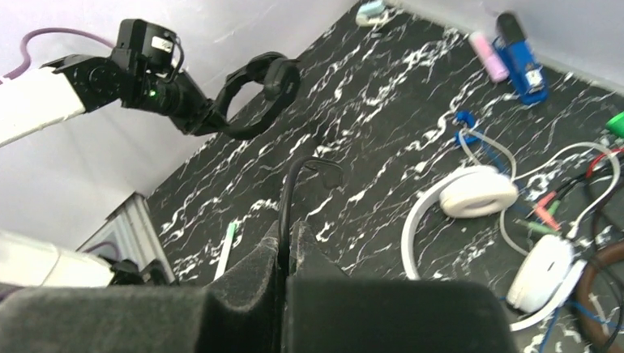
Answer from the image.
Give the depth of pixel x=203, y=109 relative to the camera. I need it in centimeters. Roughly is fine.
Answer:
54 centimeters
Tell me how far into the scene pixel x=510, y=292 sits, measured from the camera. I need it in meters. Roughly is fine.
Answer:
0.39 meters
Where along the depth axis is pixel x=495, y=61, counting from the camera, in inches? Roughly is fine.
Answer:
23 inches
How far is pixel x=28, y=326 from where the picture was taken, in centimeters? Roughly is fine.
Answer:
3 centimeters
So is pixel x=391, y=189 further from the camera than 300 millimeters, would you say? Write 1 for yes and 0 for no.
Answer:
1
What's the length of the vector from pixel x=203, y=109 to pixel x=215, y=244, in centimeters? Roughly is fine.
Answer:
25 centimeters
